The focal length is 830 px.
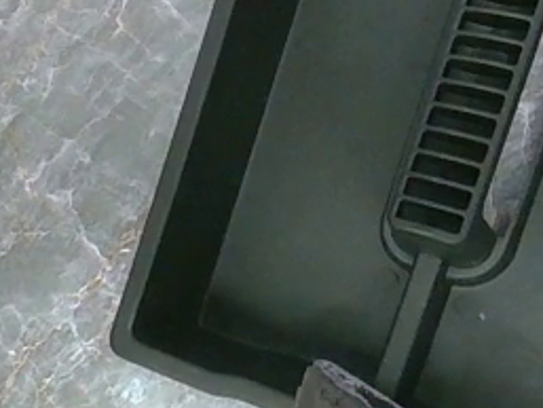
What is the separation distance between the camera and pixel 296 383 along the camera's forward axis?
0.310 m

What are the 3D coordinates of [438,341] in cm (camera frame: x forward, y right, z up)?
(32.8, 6.2, -5.3)

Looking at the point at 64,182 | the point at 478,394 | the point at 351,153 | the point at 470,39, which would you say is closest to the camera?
the point at 470,39

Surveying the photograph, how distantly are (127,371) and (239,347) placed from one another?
60mm

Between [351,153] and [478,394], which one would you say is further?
[351,153]

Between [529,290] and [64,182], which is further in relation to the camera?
[64,182]

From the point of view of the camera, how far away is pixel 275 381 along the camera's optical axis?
30.7cm

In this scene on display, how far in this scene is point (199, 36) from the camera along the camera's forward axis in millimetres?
379

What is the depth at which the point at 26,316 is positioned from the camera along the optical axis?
390 mm

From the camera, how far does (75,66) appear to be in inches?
15.68

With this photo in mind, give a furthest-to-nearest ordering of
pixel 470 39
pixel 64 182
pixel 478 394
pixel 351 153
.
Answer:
pixel 64 182, pixel 351 153, pixel 478 394, pixel 470 39

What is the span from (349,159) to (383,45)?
47mm

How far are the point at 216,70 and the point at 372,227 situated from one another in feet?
0.287

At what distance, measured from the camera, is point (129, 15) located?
39.2 centimetres

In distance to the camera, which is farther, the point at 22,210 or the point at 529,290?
the point at 22,210

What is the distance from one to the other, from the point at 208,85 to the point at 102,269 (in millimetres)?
109

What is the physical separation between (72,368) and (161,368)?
85 millimetres

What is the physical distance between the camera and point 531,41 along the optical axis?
28.2 cm

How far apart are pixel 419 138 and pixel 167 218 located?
0.097 metres

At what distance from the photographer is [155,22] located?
0.387m

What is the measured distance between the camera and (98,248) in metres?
0.382

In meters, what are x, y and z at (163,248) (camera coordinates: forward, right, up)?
(0.324, -0.043, -0.017)

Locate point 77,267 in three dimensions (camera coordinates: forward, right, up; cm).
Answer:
(38.5, -9.2, -3.0)
